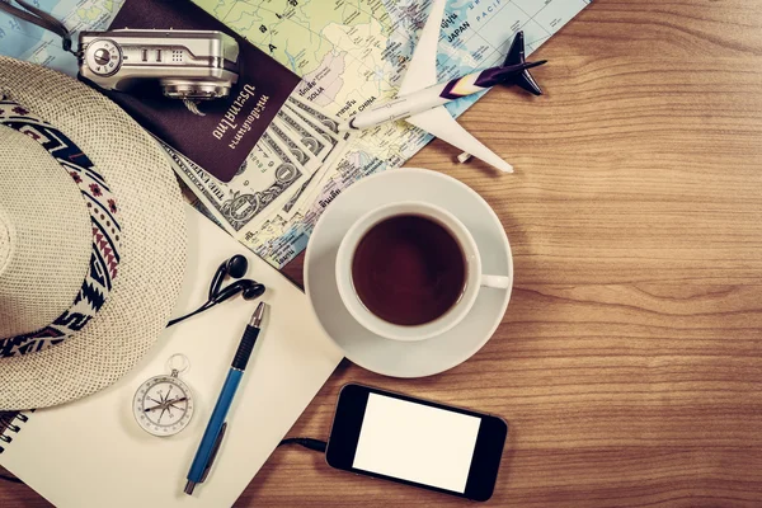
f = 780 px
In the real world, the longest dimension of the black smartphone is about 11.9 cm.
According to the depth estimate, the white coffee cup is 48.9 cm from the camera.
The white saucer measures 13.8 cm across.
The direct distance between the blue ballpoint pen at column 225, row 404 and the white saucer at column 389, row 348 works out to 11.9 cm.
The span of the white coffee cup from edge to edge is 10.8 cm.
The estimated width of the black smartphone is 6.0 cm.
